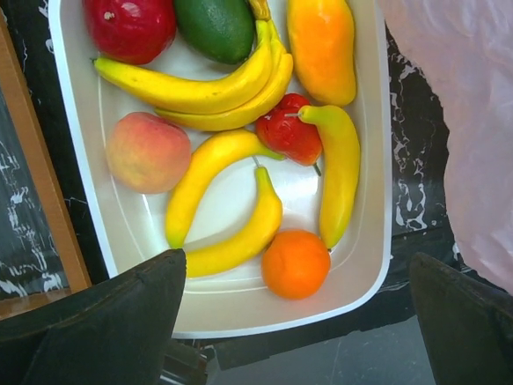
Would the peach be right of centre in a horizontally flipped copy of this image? yes
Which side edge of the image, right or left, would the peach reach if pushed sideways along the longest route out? right
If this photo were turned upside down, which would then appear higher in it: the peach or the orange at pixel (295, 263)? the orange
